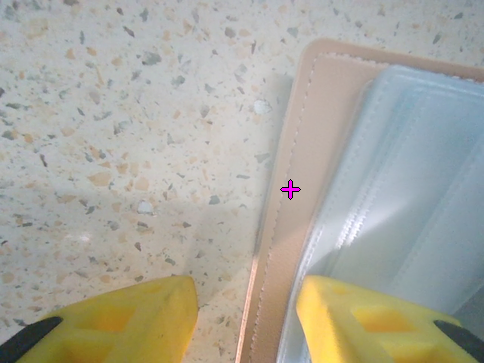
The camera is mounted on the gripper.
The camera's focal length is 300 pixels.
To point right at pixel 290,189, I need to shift 1.2 centimeters to the right and 3.6 centimeters up.
